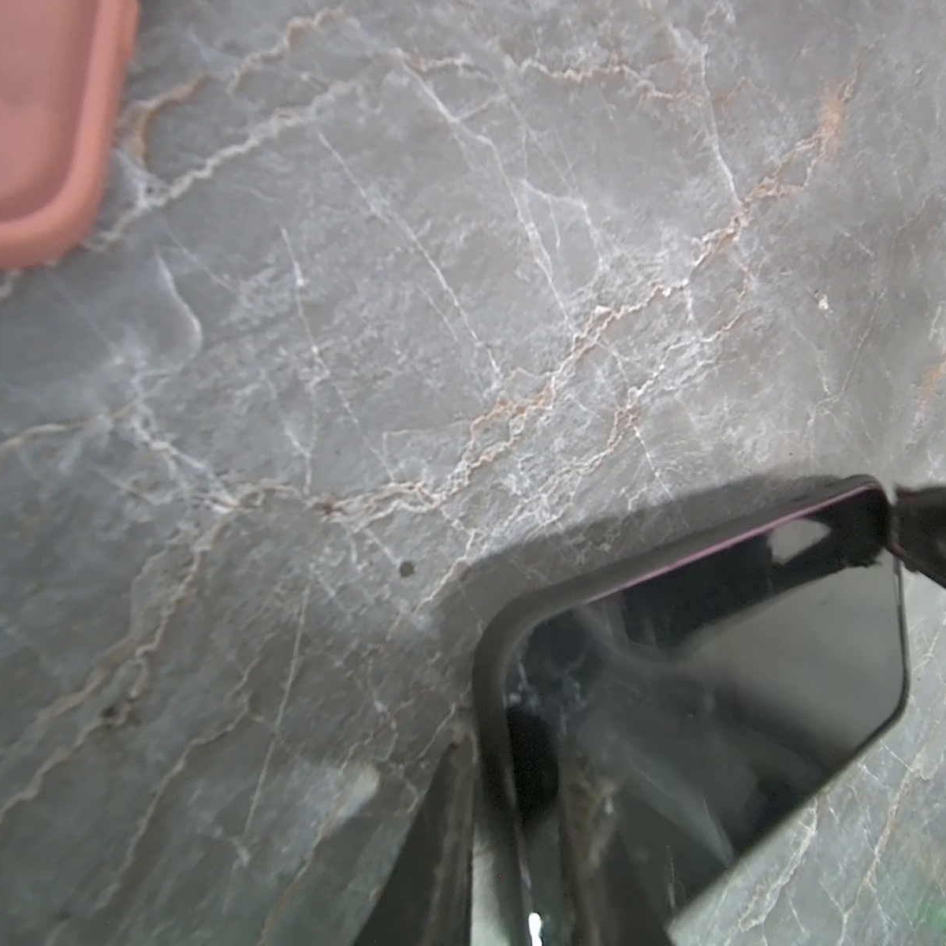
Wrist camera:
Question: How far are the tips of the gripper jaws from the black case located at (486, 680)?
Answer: It's 0.6 inches.

